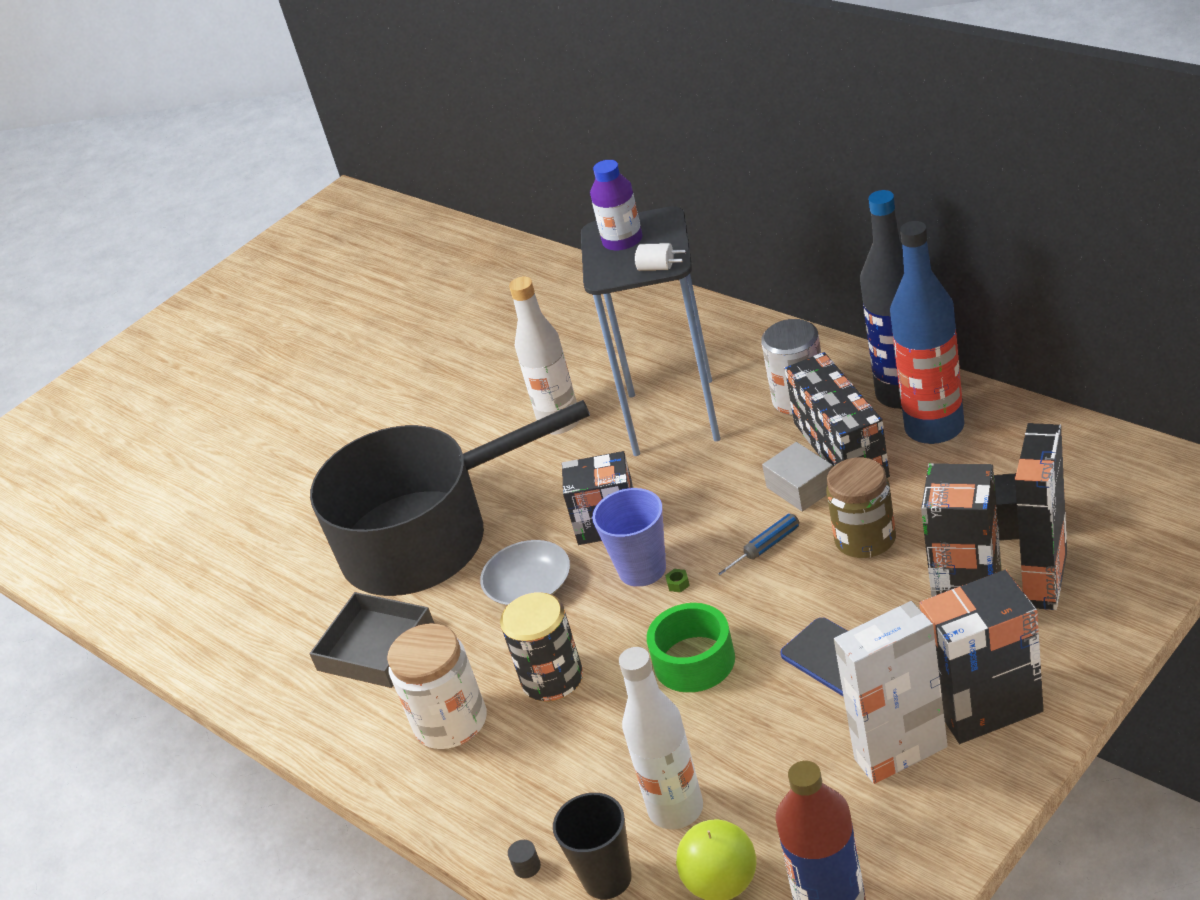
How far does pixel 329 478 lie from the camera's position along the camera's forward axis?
223.6cm

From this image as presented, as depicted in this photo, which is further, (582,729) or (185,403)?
(185,403)

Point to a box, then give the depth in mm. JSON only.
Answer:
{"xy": [960, 525], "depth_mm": 1845}

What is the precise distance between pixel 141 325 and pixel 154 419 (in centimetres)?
27.3

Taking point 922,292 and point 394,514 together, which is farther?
point 394,514

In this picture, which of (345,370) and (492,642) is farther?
(345,370)

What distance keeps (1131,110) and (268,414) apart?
1.289 m

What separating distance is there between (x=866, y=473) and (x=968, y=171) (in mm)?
387

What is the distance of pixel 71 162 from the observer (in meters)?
4.853

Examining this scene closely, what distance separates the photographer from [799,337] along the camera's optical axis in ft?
7.321

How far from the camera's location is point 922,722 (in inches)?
70.14

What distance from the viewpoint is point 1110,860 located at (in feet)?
8.099

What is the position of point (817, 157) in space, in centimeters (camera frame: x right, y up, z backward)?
(27.9, 37.6, -222.8)

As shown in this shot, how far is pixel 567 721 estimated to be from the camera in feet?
6.427

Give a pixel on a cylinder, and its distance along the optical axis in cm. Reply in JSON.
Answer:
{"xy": [524, 858], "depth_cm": 179.0}

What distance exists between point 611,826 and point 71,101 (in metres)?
3.852

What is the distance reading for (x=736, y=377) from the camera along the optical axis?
2375 millimetres

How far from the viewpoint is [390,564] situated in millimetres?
2141

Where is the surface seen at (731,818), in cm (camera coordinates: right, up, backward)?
(13.7, -38.4, -180.9)
